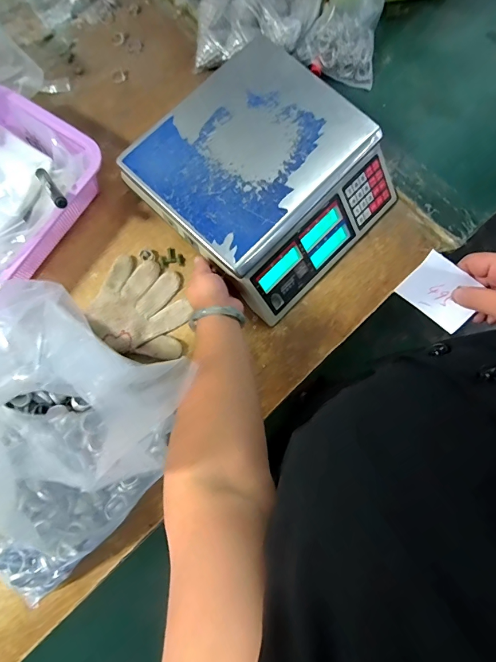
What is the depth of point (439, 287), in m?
0.362
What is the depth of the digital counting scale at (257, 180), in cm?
52.6
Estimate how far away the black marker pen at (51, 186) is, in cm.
51.3
